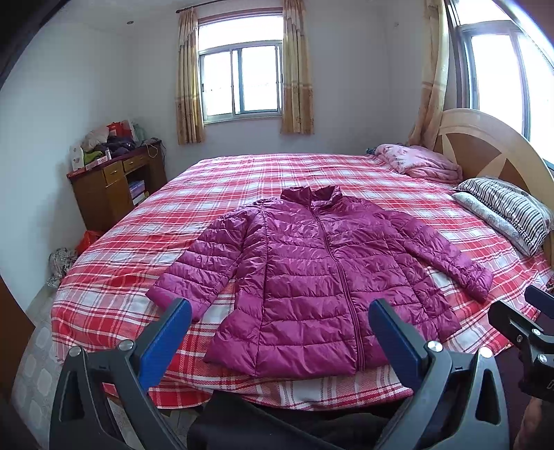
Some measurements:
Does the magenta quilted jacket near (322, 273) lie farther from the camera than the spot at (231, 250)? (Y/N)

N

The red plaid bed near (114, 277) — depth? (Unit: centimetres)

39.9 cm.

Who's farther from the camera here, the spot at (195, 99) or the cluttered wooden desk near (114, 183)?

The more distant is the spot at (195, 99).

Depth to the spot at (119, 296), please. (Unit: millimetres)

It's roughly 358 mm from the lens.

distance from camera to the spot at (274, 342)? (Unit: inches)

The camera is 11.8 in from the spot at (274, 342).

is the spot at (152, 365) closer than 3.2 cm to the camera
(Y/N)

N

